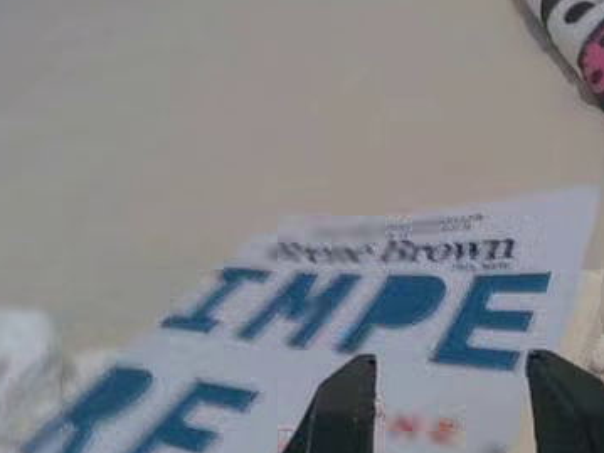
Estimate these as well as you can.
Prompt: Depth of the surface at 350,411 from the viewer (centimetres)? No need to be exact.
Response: Roughly 9 cm.

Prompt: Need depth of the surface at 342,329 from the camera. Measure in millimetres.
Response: Roughly 206 mm.

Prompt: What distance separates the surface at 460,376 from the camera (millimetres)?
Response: Roughly 171 mm.

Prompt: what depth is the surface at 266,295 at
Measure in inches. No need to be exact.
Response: Roughly 9 in.

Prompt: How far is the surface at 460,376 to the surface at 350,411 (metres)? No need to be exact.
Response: Roughly 0.09 m.

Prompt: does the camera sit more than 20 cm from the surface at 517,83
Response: Yes.

